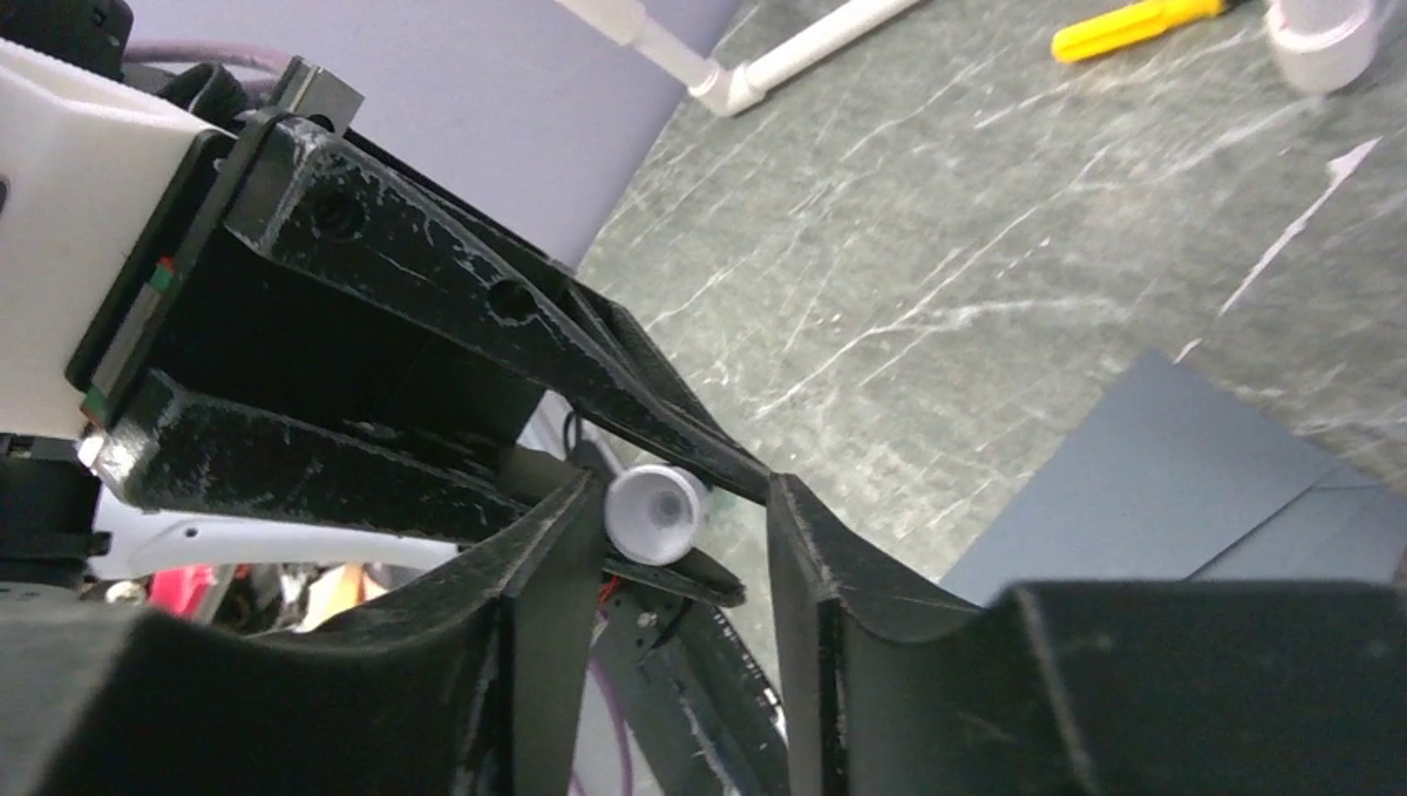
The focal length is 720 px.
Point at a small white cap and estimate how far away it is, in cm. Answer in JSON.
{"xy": [657, 493], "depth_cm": 14.8}
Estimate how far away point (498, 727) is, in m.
0.073
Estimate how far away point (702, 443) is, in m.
0.155
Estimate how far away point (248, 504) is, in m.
0.123
